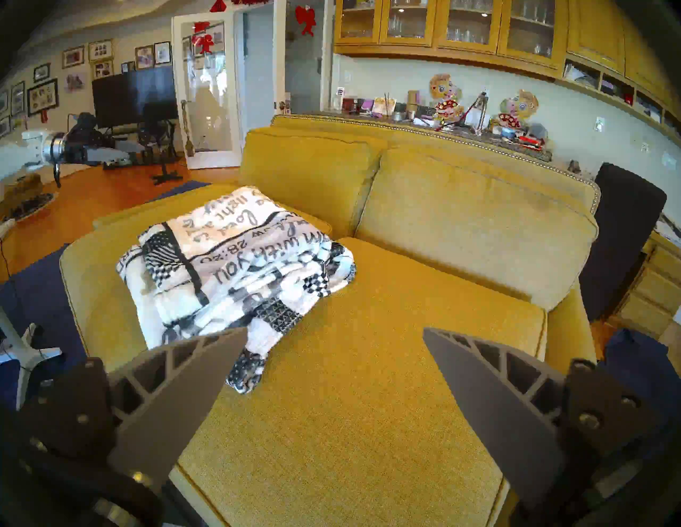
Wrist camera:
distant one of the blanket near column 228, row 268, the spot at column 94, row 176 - the spot at column 94, row 176
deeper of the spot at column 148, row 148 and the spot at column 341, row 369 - the spot at column 148, row 148
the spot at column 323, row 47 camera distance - 6.9 ft
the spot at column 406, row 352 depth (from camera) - 1.4 ft
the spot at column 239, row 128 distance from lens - 11.2 ft
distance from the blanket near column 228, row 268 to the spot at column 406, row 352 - 1.0 ft
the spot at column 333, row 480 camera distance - 0.9 ft
